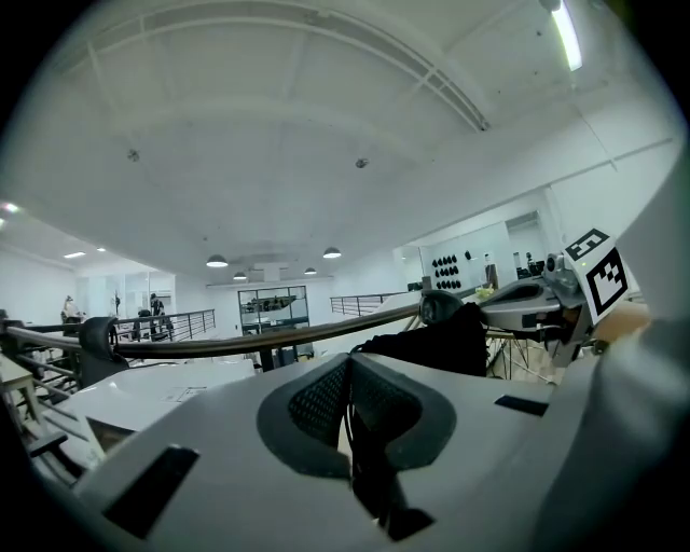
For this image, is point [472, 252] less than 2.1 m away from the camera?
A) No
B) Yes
A
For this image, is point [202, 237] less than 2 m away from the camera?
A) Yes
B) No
B
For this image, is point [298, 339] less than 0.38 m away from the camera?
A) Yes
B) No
B
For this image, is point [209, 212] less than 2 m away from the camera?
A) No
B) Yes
A
